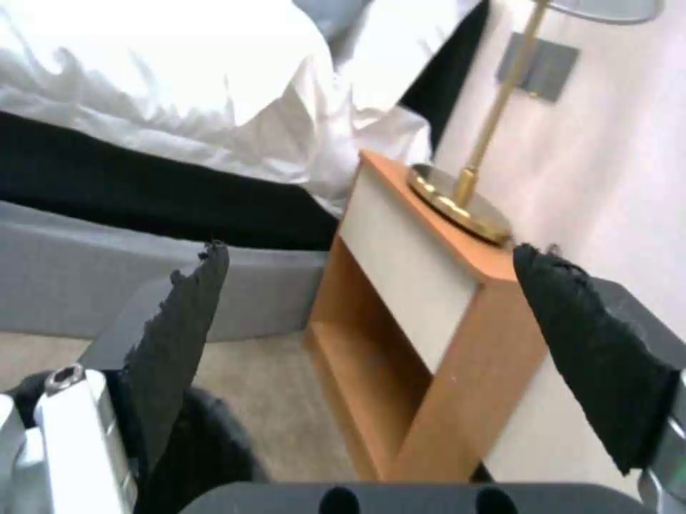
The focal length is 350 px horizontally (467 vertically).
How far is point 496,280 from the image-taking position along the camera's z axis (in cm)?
53.5

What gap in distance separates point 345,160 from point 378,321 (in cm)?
37.0

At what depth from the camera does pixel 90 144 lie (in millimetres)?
607

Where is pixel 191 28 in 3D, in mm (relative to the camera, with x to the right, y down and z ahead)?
(-254, -286, 578)

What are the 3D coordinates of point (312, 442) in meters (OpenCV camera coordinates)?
(-0.067, 0.304, 0.756)

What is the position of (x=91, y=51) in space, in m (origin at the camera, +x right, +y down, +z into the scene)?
(-0.383, -0.235, 0.528)

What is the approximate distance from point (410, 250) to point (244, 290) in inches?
15.49

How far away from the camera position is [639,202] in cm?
64.8

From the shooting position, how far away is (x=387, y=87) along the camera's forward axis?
86.1 cm

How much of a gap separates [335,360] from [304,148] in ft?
1.303

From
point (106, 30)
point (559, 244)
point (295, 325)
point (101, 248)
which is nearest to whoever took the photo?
point (106, 30)

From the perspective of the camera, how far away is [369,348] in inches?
37.31

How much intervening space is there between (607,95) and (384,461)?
2.378ft

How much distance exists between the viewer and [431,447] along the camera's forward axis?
673 millimetres

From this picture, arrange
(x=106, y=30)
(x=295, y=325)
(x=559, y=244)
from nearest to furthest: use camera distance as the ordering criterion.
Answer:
(x=106, y=30), (x=559, y=244), (x=295, y=325)

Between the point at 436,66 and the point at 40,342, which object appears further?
the point at 436,66

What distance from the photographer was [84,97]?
551 millimetres

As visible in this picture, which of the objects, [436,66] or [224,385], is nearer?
[224,385]

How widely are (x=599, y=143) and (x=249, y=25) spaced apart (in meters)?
0.707

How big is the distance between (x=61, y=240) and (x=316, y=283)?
21.15 inches

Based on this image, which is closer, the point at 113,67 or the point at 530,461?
the point at 113,67

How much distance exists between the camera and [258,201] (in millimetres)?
779

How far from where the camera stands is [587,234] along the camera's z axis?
71.0cm
